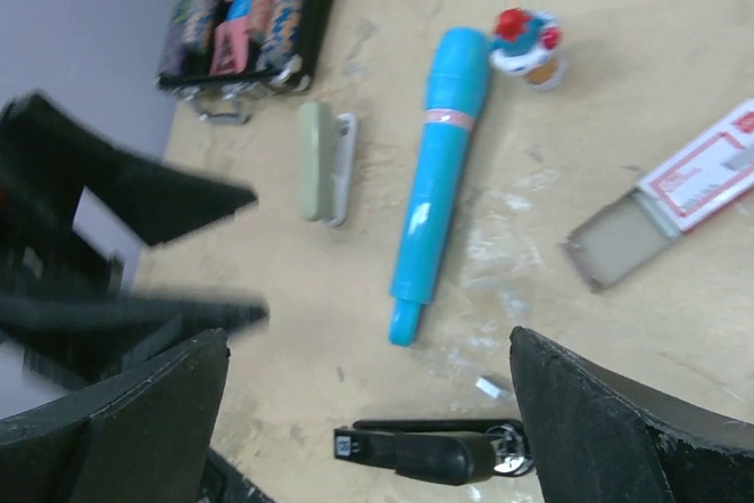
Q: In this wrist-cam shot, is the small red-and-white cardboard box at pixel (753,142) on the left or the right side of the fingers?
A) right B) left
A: A
